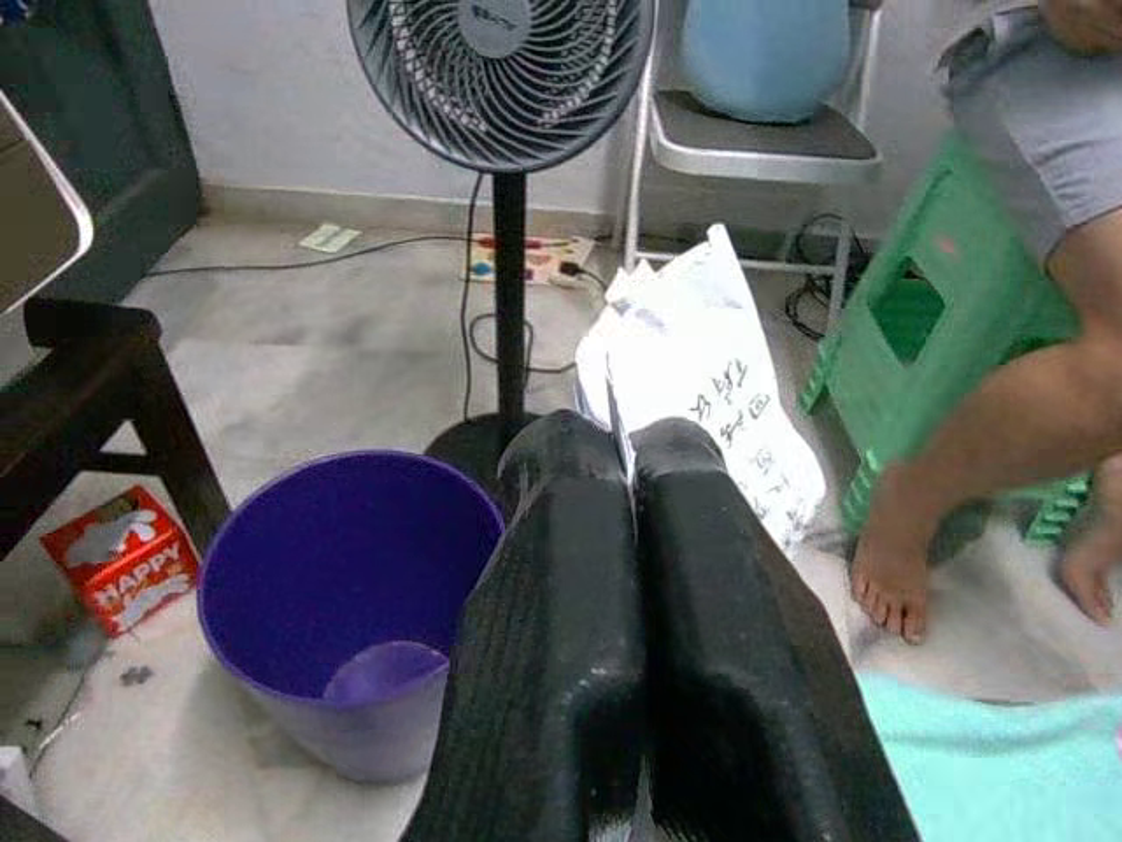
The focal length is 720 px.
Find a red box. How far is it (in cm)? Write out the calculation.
Location: (127, 556)
Edges: (95, 510), (158, 608)
Size in pixels = sqrt((158 - 95)**2 + (608 - 510)**2) = 117 px
Real size ~ 14.5 cm
Distance = focal length * real size / size in pixels = 720 * 14.5 / 117 = 89.2 cm
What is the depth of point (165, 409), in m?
0.732
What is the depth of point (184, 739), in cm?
82.0
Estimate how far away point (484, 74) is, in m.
0.607
